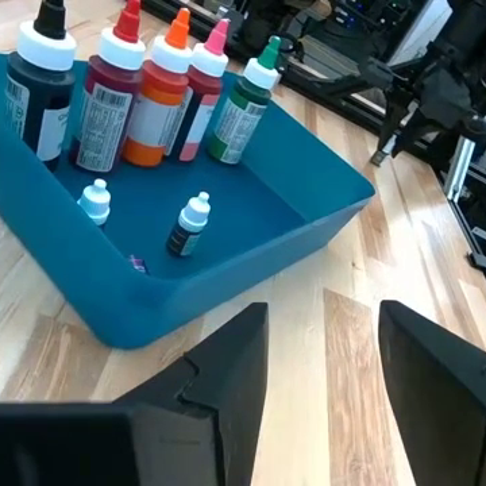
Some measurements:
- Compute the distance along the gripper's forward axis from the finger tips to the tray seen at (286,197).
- 32.6 cm
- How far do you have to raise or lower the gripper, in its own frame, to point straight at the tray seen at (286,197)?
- 4.6 cm down
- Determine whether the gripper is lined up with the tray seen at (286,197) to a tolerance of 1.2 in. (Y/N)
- N
